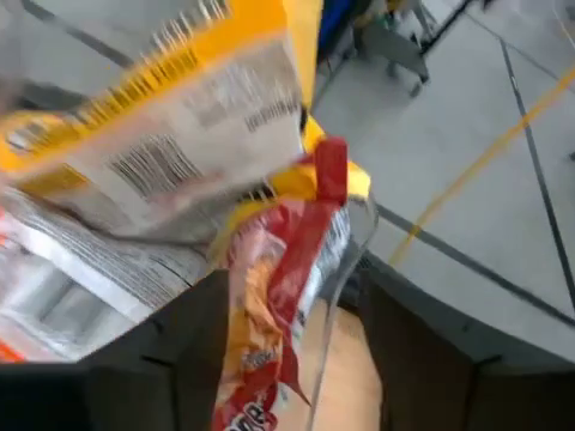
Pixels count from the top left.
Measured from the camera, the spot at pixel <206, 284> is 3.6 in away.
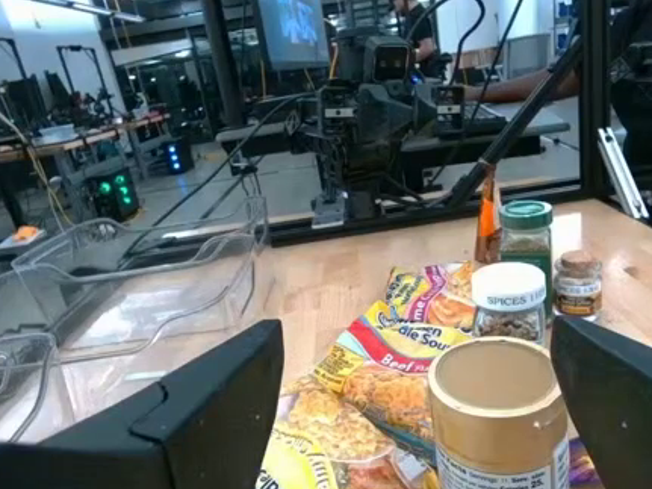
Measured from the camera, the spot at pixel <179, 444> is 2.5 in away.
